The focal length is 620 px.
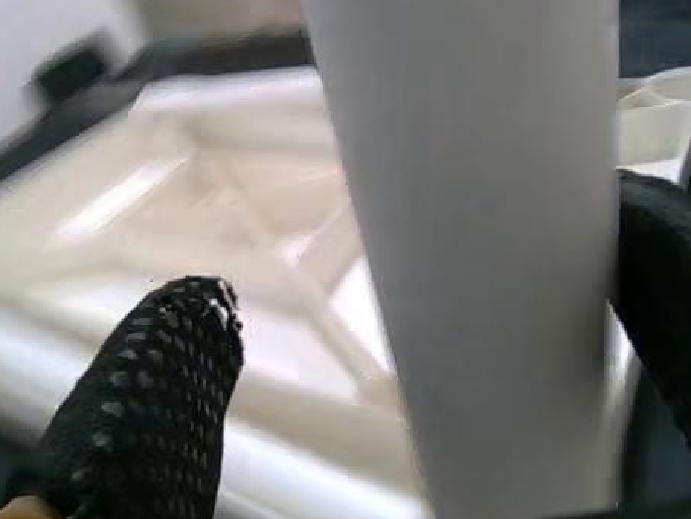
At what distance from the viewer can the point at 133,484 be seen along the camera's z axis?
0.215 feet

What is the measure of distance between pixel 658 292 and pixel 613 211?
0.039 feet

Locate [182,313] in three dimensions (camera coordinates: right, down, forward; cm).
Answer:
(-2.3, 0.8, 8.7)

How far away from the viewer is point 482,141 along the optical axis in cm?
6.7

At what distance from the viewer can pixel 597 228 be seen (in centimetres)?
7.9

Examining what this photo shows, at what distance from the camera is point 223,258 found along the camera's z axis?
1.204 feet

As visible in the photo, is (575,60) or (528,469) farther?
(528,469)

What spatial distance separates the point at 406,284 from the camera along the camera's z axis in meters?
0.081

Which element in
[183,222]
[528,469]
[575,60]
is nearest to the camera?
[575,60]

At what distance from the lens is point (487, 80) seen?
64 mm

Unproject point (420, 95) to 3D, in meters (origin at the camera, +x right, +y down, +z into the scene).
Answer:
(0.008, -0.017, 0.065)

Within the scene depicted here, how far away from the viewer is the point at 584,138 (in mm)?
71

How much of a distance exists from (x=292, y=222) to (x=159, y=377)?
32.2 cm

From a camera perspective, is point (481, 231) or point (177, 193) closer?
point (481, 231)

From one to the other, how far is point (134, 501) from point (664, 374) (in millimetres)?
66

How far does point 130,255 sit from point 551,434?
0.354 meters

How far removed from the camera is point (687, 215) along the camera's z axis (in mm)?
78

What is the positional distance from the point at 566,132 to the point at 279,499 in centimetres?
18.0

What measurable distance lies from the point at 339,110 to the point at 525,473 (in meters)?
0.062

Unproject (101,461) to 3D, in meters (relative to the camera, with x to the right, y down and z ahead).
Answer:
(-0.025, 0.021, 0.064)

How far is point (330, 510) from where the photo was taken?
0.688 feet

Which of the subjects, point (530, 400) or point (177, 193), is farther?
point (177, 193)

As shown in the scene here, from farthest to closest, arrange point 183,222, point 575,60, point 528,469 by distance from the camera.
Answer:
point 183,222
point 528,469
point 575,60
